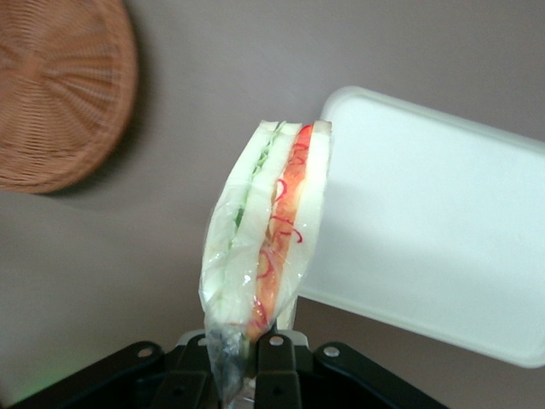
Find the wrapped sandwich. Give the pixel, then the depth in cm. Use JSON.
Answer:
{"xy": [263, 256], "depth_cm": 13.2}

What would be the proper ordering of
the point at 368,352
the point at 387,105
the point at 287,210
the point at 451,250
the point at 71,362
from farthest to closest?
the point at 71,362, the point at 368,352, the point at 451,250, the point at 387,105, the point at 287,210

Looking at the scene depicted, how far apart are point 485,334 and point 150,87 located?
0.534 meters

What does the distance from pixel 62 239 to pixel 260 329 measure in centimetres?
44.7

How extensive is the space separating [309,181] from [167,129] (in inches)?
12.44

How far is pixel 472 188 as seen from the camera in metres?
0.397

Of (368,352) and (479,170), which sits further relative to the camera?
(368,352)

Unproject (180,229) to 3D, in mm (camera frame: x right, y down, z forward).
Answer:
(-125, 28, 441)

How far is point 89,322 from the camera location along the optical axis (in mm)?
481

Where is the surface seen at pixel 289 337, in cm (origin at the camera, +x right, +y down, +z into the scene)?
(0.6, 4.7, 12.0)

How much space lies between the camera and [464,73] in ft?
1.233

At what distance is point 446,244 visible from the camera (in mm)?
412

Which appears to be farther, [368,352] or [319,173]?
[368,352]

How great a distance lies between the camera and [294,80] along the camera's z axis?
39.4cm

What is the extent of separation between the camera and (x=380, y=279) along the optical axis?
42.7 cm

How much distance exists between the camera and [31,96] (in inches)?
16.09

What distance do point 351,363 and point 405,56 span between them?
377mm

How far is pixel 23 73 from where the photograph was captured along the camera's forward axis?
0.404 meters
